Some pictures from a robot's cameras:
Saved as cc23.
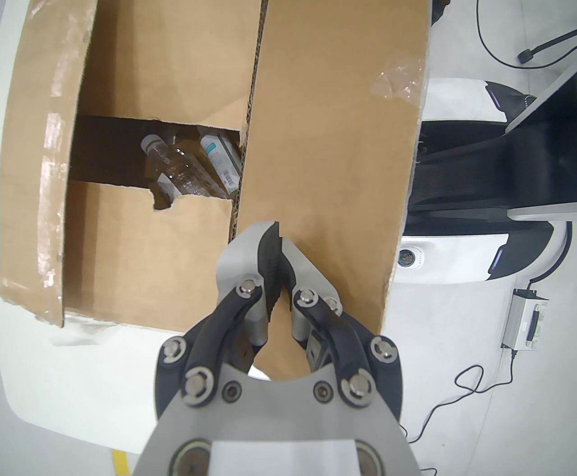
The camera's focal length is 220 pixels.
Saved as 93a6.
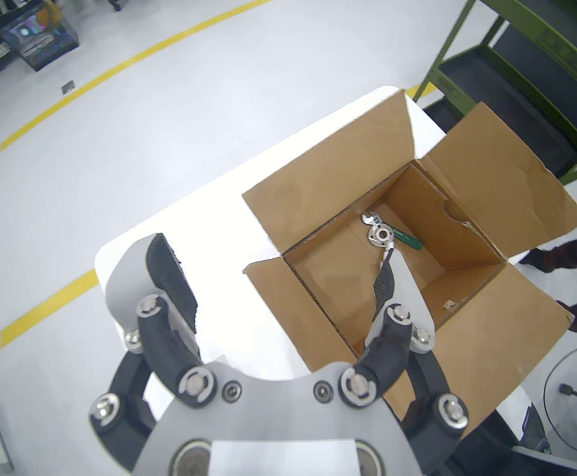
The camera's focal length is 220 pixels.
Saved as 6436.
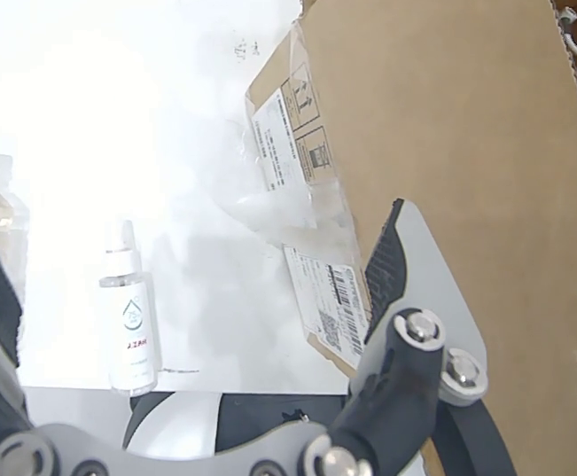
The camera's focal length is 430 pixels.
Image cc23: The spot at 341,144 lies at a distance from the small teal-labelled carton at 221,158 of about 7.8 inches.
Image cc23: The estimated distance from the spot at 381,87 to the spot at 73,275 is 11.4 inches.
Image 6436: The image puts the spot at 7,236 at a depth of 12.5 inches.
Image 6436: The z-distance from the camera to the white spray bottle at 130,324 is 12.9 inches.
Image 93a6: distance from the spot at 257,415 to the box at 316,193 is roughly 12.0 inches
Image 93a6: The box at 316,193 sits 12.9 inches from the camera.
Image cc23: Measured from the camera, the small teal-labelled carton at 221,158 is 11.4 inches away.
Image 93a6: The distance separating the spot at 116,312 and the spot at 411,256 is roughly 21.8 inches.
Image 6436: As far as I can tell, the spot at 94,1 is 13.2 inches from the camera.
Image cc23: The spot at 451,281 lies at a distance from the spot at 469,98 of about 19.9 inches.
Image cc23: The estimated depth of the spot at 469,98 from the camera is 21.2 inches.
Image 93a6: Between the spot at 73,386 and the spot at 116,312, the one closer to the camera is the spot at 116,312.
